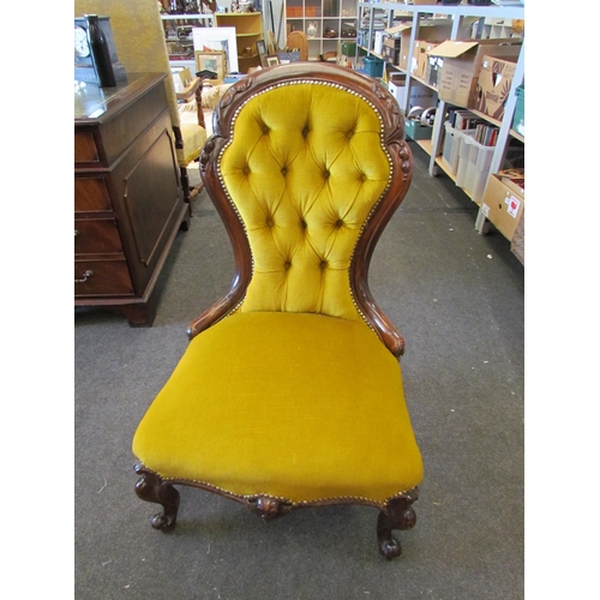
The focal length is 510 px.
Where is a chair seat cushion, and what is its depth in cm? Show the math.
Pixel: (285, 413)
Edges: (150, 406), (407, 418)
Apparent size = √((407 − 150)² + (418 − 406)²) = 257 px
Real size ≈ 49.2 cm
Distance from the camera = focal length × real size / apparent size = 510 × 49.2 / 257 = 97.6 cm
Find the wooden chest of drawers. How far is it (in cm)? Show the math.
Pixel: (125, 196)
Edges: (130, 73), (130, 323)
Apparent size = 323 − 73 = 250 px
Real size ≈ 81.4 cm
Distance from the camera = focal length × real size / apparent size = 510 × 81.4 / 250 = 166.1 cm
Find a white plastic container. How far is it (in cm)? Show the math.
Pixel: (463, 161)
Edges: (460, 186), (467, 136)
Apparent size = √((467 − 460)² + (186 − 136)²) = 50 px
Real size ≈ 24.8 cm
Distance from the camera = focal length × real size / apparent size = 510 × 24.8 / 50 = 253.0 cm
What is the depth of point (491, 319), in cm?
178.4
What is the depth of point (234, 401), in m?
0.982
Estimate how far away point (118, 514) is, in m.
1.228
